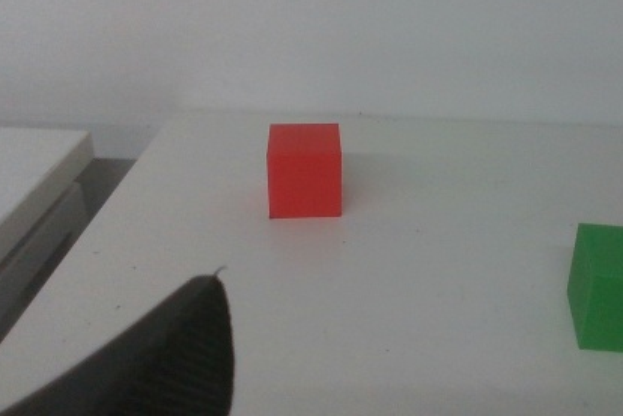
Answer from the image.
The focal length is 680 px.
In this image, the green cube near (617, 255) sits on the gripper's right.
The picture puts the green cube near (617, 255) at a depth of 38.1 cm.
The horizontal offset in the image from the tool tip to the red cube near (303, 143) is 8.3 cm left.
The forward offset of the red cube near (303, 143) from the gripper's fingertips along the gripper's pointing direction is 35.3 cm.
